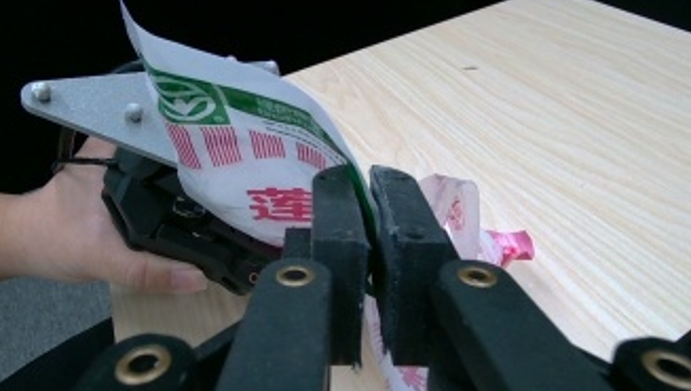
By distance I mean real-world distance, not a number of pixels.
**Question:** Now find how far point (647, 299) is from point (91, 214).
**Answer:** 30.6 cm

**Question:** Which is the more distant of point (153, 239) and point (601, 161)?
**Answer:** point (601, 161)

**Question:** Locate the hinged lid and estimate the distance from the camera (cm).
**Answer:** I can't find the hinged lid in this picture.

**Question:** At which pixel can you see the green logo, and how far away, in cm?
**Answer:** (187, 104), 10.7 cm

